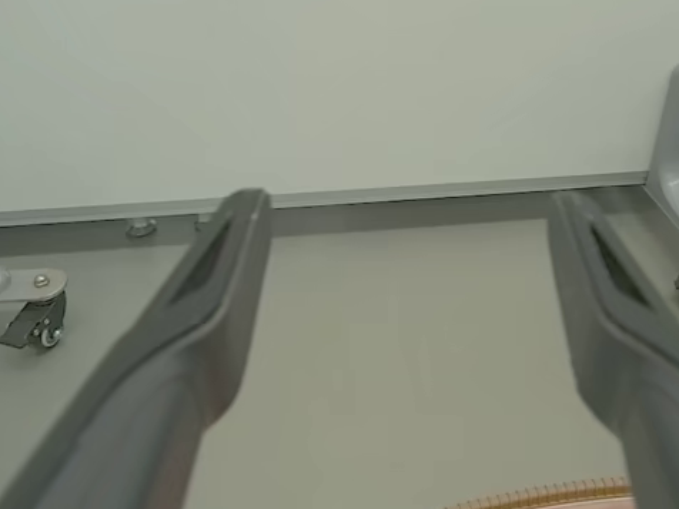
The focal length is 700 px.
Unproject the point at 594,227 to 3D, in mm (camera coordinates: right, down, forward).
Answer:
(37, -4, 98)

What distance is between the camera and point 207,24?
0.72 m

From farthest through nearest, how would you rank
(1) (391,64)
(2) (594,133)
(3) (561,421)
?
(2) (594,133) → (1) (391,64) → (3) (561,421)

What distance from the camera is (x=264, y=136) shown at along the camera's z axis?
81.0cm

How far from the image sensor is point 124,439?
0.07 metres

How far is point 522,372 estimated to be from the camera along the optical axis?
2.421ft

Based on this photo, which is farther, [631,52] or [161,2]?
[631,52]

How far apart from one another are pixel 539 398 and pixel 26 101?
62.4 centimetres

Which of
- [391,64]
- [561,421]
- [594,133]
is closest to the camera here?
[561,421]

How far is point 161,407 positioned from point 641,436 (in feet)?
0.17

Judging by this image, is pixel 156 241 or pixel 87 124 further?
pixel 156 241

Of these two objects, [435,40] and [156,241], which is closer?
[435,40]

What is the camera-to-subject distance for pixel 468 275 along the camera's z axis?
33.75 inches

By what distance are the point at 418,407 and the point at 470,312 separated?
0.485ft

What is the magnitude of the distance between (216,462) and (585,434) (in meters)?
0.35

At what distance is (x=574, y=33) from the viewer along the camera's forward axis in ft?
2.50

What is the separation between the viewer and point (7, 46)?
0.72m

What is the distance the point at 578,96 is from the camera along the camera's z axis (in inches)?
32.03

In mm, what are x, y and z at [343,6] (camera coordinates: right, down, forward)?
(5, -265, 720)

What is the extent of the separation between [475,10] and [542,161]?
228 millimetres

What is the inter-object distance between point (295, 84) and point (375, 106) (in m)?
0.10

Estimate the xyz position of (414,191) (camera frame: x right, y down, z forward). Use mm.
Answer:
(96, -81, 876)

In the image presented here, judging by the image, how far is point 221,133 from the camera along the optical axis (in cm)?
80.3
